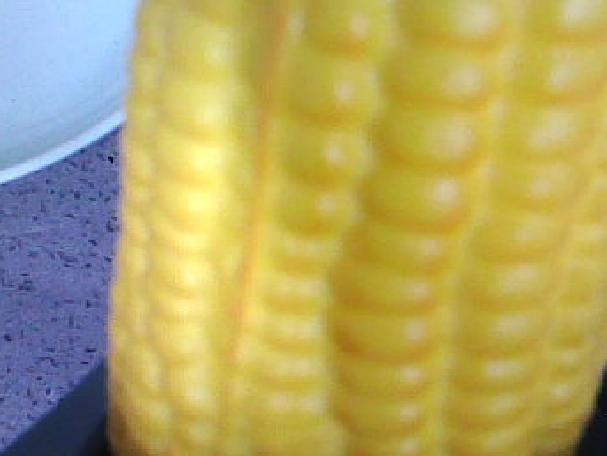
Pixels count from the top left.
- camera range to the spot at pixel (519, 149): 0.067 meters
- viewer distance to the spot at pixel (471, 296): 0.071 meters
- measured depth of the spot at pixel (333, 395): 0.073 meters
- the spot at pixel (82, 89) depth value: 0.243 meters
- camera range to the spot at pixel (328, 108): 0.065 meters
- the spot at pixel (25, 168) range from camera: 0.221 meters
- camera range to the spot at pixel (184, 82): 0.069 meters
